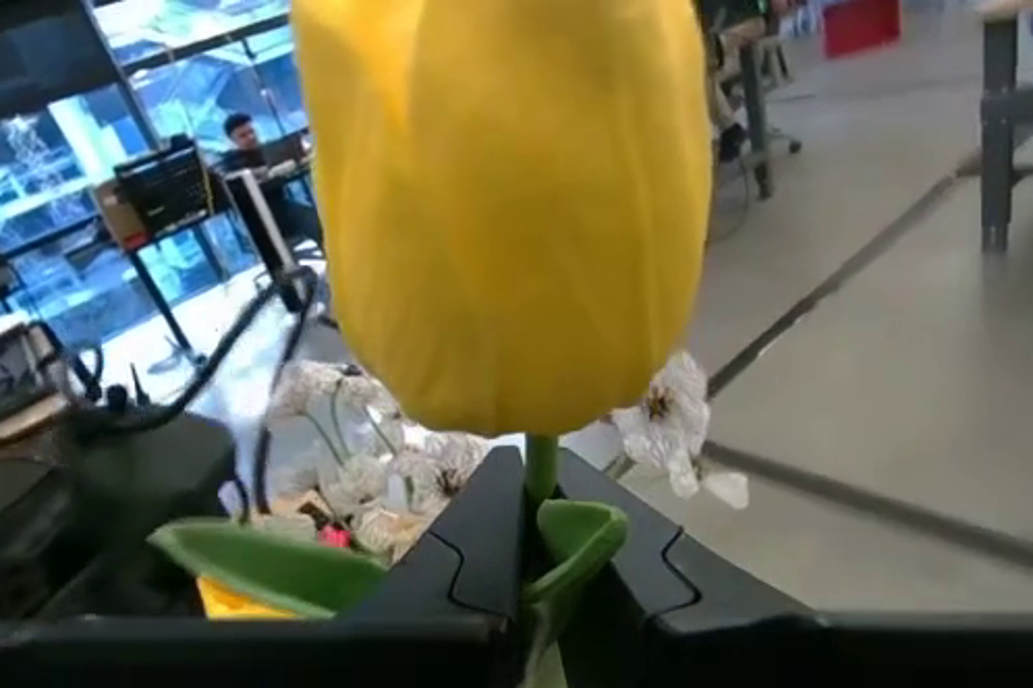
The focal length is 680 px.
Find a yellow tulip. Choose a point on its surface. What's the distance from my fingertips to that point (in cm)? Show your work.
Where the fingertips would meet: pixel (544, 480), depth ~ 10.9 cm
Yellow tulip: pixel (505, 197), depth ~ 6.9 cm
Ahead = object depth - fingertip depth = 6.9 - 10.9 = -4.0 cm
Right of the fingertips ~ -0.8 cm
Down from the fingertips ~ -3.6 cm
Distance = sqrt(ahead**2 + right**2 + down**2) = sqrt((-4.0)**2 + (-0.8)**2 + (-3.6)**2) = 5.4 cm
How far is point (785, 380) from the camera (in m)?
2.18
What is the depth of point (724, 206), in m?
3.62
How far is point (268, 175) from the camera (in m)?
4.31
